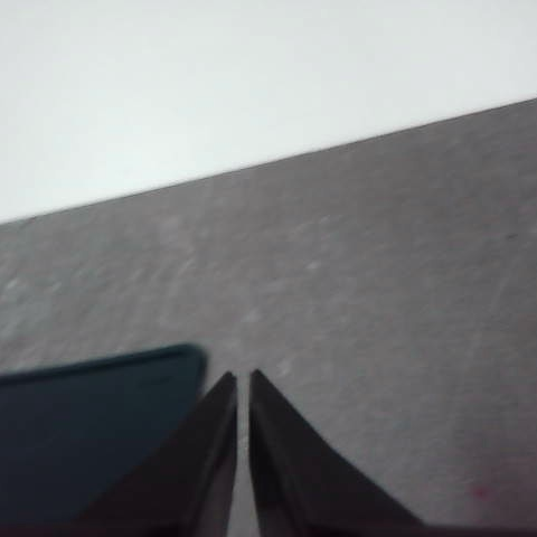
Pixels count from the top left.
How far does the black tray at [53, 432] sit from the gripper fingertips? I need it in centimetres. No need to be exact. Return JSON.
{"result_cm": 37}
